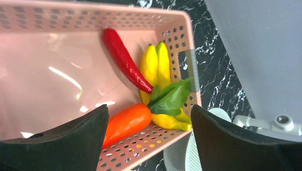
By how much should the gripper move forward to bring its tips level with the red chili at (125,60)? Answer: Close to 11.0cm.
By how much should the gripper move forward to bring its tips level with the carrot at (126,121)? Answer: Close to 3.3cm.
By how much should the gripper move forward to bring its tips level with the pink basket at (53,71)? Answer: Close to 7.7cm.
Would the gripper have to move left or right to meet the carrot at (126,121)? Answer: Left, judging by the image.
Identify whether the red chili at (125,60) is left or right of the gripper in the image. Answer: Confirmed: left.
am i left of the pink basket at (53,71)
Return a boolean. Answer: False
